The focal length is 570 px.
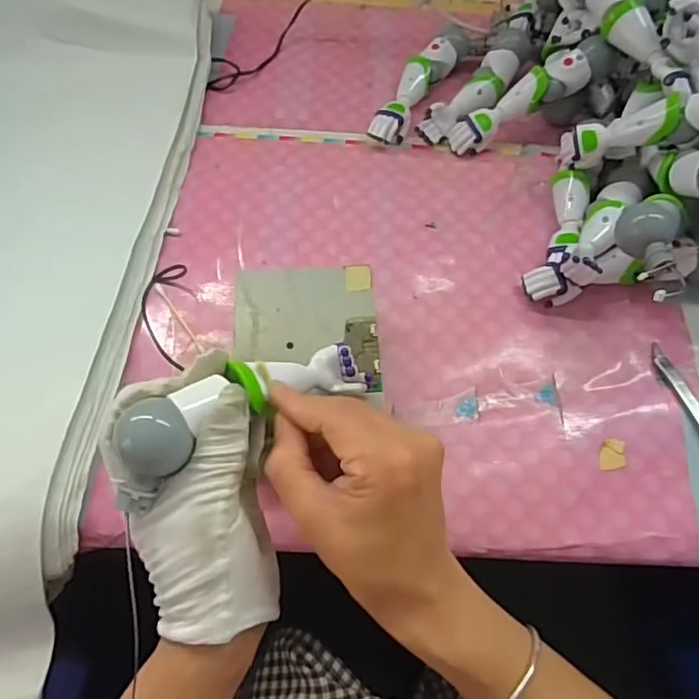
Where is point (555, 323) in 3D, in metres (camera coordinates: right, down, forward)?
(0.155, -0.020, 0.428)

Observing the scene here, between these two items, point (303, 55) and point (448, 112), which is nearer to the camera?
point (448, 112)

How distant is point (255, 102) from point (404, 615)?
46.5 cm

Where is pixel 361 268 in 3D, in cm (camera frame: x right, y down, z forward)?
(0.8, -5.5, 38.5)

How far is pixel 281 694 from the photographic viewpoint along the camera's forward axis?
42.2 cm

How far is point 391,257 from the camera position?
0.45m

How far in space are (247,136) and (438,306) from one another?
241 millimetres

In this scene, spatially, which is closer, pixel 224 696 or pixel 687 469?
pixel 224 696

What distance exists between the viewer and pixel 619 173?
45.8cm

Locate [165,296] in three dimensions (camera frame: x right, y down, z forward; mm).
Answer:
(-140, -41, 432)

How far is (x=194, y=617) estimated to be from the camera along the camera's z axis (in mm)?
257

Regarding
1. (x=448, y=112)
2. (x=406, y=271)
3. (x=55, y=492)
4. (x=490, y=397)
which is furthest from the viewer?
(x=448, y=112)

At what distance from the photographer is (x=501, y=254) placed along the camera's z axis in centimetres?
45.1

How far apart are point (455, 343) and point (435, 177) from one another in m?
0.16

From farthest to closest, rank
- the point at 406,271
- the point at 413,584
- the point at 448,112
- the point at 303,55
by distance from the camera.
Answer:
the point at 303,55 → the point at 448,112 → the point at 406,271 → the point at 413,584

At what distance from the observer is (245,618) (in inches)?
10.44

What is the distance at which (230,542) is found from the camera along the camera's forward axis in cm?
26.1

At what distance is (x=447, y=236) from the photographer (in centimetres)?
46.2

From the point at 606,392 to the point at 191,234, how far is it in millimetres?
338

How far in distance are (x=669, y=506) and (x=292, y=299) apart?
277mm

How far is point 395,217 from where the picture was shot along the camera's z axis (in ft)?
1.55

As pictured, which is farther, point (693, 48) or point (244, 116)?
point (244, 116)

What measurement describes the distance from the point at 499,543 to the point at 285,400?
17.7 cm
